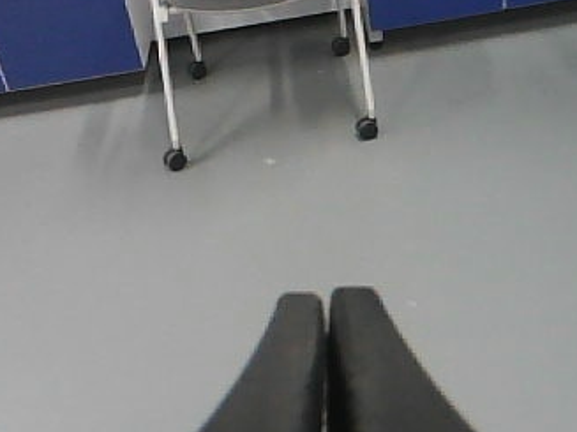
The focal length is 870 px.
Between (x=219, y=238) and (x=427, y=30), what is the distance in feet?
3.538

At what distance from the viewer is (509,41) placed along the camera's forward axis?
2.401 metres

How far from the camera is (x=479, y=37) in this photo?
8.009 feet

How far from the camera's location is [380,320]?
104 millimetres

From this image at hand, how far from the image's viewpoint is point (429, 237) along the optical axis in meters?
1.732

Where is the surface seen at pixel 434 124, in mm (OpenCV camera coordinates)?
(356, -223, 2086)

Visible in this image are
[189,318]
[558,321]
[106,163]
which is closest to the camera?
[558,321]

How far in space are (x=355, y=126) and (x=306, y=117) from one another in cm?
16.8

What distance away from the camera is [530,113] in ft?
6.758

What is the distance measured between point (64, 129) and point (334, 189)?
85.9 centimetres

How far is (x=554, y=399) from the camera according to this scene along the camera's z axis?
1.363 meters

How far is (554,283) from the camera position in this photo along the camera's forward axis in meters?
1.568

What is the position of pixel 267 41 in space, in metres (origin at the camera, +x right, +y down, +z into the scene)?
(-0.068, -0.544, 2.665)

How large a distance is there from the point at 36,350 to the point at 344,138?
34.10 inches

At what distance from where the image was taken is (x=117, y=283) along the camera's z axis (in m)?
1.776

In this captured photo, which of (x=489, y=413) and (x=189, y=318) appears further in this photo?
(x=189, y=318)

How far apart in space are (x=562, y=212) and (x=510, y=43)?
0.816m

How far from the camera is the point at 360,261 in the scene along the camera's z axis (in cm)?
170.5

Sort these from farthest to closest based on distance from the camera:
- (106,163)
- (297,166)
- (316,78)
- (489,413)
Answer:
(316,78), (106,163), (297,166), (489,413)

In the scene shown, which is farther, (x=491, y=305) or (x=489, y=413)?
(x=491, y=305)

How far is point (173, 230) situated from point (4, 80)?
85.5 centimetres

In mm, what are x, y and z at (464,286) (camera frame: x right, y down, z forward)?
(324, 129, 1603)

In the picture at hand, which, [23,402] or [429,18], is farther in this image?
[429,18]
